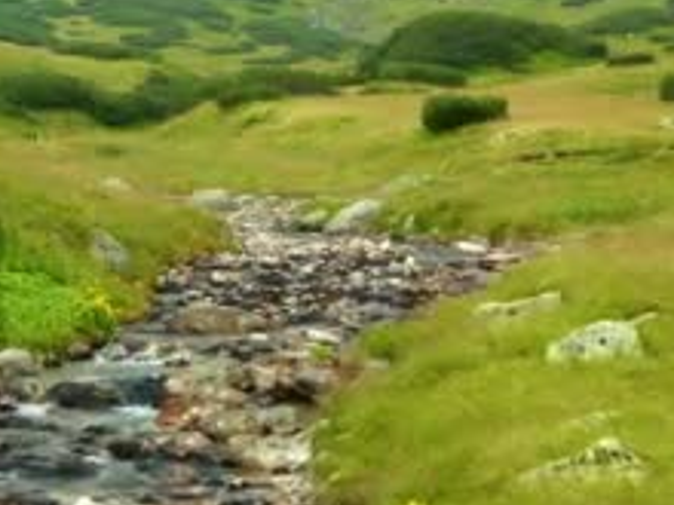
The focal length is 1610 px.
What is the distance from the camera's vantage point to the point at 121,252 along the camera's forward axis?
4992cm

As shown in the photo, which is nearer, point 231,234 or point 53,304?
point 53,304

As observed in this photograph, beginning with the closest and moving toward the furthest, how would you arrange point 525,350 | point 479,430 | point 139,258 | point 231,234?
point 479,430
point 525,350
point 139,258
point 231,234

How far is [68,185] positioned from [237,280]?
10841 millimetres

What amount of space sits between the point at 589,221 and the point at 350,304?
60.2 feet

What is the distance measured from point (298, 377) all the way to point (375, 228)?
36045 millimetres

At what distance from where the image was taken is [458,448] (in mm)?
22991

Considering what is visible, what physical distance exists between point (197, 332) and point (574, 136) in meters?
42.2

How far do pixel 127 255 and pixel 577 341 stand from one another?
2501 cm

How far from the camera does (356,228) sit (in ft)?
224

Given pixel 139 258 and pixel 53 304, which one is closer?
pixel 53 304

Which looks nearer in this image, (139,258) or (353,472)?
(353,472)

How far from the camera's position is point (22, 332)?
117ft

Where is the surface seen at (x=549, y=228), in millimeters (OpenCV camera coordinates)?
(7727, -878, 60420)

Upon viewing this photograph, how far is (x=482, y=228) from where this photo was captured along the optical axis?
62.8 meters

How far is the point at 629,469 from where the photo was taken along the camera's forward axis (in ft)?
65.8

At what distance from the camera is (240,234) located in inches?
2643

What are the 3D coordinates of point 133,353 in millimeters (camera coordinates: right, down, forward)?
(-4718, 2345, 37051)

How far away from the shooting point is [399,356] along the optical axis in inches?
1270

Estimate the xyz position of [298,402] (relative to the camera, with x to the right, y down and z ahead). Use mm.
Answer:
(-750, 2925, 31384)

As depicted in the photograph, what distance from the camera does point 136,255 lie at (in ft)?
169

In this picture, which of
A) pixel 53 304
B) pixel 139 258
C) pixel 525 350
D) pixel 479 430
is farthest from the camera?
pixel 139 258

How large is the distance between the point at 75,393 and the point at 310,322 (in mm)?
10918
